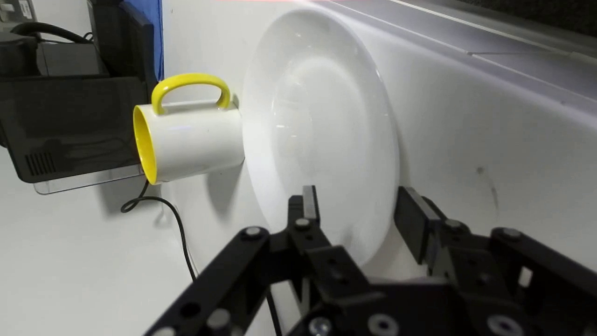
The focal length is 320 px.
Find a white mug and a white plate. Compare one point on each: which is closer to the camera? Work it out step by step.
White mug: pixel (198, 140), depth ≈ 31.0 cm
White plate: pixel (330, 126), depth ≈ 23.1 cm
Compare the depths: 23.1 < 31.0
Closer to the camera: white plate
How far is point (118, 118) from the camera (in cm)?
60.5
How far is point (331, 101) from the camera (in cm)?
22.6
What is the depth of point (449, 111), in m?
0.162
